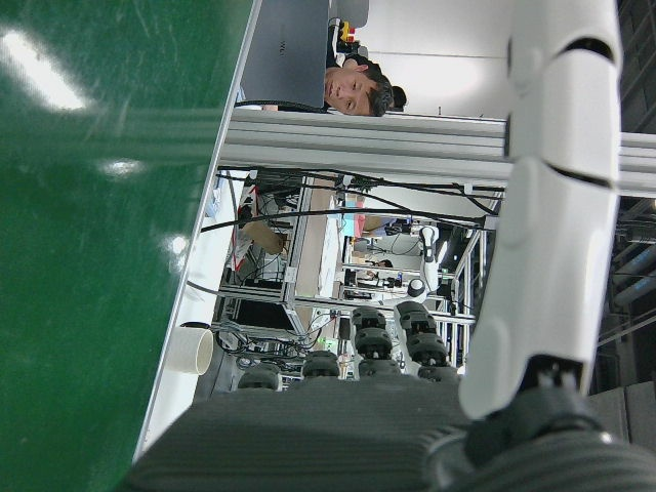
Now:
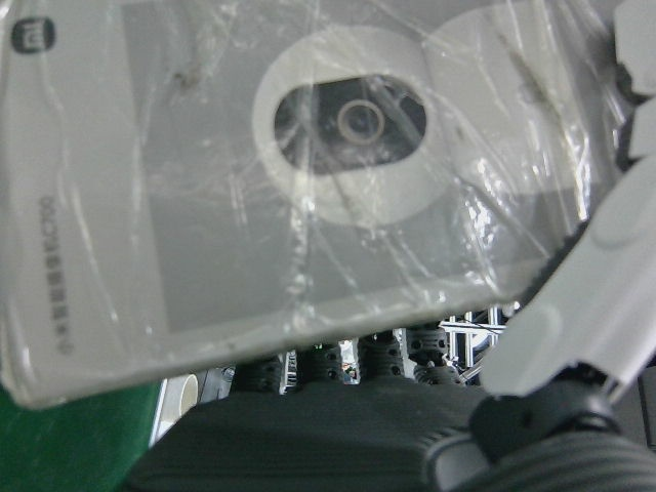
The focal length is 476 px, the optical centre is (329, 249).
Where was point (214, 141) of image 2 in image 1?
out of view
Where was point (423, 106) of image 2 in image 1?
out of view
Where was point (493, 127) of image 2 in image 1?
out of view
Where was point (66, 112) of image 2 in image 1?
out of view
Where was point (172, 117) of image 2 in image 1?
out of view
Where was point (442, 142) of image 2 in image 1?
out of view
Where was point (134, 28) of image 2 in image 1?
out of view
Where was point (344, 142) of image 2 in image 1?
out of view
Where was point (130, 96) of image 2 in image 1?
out of view
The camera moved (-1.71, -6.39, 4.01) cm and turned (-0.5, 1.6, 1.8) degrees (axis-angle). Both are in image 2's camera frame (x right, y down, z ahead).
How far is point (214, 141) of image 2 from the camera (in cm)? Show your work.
In image 1: out of view, so can't triangulate
Estimated depth ≈ 9.6 cm
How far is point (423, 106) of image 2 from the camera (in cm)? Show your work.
In image 1: out of view, so can't triangulate
Estimated depth ≈ 10.3 cm
